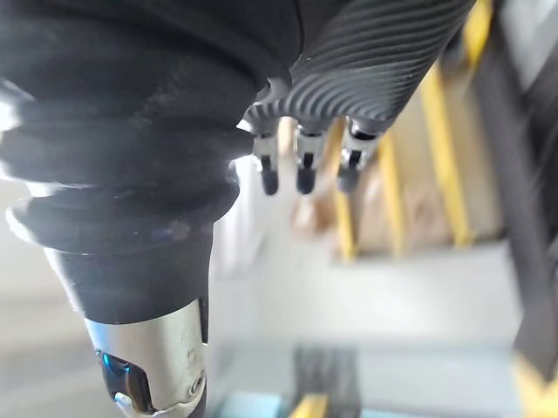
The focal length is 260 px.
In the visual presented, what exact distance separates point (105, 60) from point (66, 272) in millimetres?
60

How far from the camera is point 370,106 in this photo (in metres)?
0.091

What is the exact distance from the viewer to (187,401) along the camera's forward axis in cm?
10.2

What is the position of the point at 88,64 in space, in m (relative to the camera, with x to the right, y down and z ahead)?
(-0.029, -0.024, 0.041)

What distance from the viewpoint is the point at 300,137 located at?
15.1cm

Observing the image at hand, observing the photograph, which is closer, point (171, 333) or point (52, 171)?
point (52, 171)

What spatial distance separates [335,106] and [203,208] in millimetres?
60

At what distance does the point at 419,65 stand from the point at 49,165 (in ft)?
0.291

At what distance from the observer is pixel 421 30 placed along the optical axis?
0.192 feet

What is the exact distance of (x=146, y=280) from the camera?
8.0 cm

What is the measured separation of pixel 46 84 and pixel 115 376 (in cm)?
9.8

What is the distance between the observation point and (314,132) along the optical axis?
0.459 feet

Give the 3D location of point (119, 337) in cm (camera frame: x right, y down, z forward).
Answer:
(-5.0, 3.8, 8.6)

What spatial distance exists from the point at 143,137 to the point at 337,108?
0.069 metres

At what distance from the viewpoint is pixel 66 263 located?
7.2 centimetres

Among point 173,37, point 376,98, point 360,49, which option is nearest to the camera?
point 173,37

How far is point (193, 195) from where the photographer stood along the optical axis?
0.063 metres

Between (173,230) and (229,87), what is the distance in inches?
1.34

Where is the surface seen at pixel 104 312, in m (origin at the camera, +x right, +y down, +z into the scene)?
(-0.053, 0.029, 0.083)

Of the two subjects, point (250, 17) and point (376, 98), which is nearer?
point (250, 17)

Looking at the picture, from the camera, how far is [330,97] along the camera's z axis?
88 millimetres

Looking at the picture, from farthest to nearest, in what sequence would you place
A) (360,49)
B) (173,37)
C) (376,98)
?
1. (376,98)
2. (360,49)
3. (173,37)
